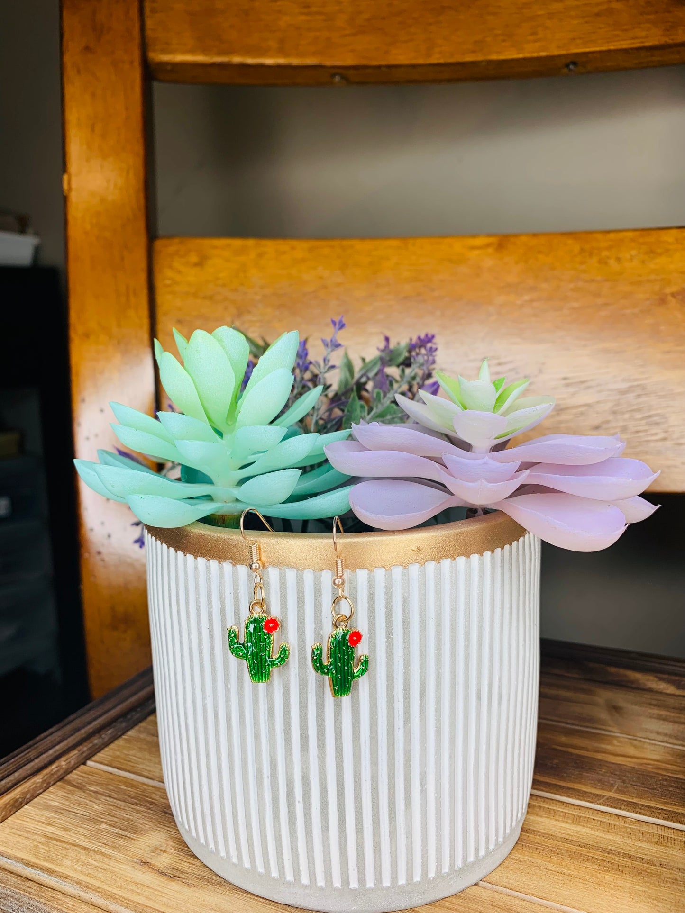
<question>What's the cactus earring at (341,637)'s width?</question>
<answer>1.3 cm</answer>
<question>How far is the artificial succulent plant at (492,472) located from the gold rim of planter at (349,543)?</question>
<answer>4.2 cm</answer>
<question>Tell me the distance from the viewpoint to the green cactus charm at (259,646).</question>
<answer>28.6 cm</answer>
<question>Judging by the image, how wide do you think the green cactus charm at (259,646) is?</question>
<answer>1.5 cm</answer>
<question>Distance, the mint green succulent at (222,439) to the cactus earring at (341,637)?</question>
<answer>6.8 cm</answer>
